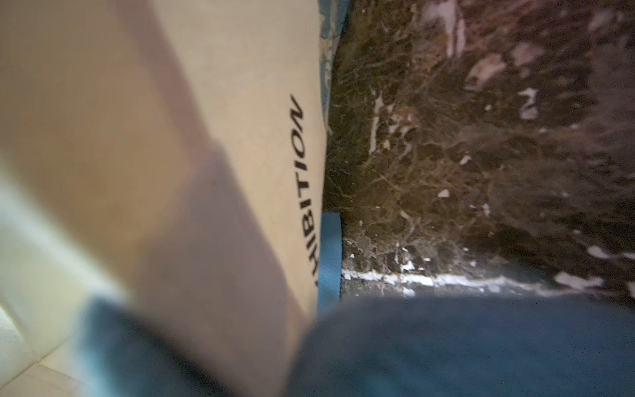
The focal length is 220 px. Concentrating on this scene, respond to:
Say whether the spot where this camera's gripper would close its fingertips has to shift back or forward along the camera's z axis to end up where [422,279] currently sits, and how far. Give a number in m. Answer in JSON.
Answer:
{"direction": "forward", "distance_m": 0.048}

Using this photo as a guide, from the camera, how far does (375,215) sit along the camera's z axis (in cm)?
17.3

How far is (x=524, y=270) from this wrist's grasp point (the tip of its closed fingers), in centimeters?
9.8

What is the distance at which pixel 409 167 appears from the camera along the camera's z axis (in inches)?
5.75

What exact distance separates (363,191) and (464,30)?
0.106 m

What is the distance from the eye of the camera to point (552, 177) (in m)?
0.092

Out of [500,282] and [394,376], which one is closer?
[394,376]

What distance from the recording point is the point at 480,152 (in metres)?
0.112

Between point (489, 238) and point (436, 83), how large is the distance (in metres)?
0.084

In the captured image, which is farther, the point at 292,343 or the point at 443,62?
the point at 443,62

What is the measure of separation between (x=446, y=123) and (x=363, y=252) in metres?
0.107

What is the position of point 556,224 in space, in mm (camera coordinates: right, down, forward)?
(100, 8, 92)

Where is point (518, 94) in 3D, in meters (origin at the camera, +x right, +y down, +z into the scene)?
(0.091, -0.045, 0.099)

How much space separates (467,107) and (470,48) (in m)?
0.027

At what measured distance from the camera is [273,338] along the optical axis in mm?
71

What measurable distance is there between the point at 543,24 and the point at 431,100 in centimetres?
4.9

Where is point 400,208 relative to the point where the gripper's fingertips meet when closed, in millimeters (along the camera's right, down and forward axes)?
(59, -47, 58)

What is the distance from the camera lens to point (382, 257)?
17.0 centimetres

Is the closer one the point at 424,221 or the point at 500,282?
the point at 500,282

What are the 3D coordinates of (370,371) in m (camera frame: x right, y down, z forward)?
(0.016, 0.046, 0.065)

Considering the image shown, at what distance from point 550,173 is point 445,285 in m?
0.072

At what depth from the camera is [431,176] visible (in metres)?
0.134

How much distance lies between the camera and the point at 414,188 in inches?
5.65

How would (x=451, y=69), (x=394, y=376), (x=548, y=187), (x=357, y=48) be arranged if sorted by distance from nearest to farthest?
(x=394, y=376) → (x=548, y=187) → (x=451, y=69) → (x=357, y=48)

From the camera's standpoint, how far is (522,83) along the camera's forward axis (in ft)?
0.319

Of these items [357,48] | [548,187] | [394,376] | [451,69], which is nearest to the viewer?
[394,376]
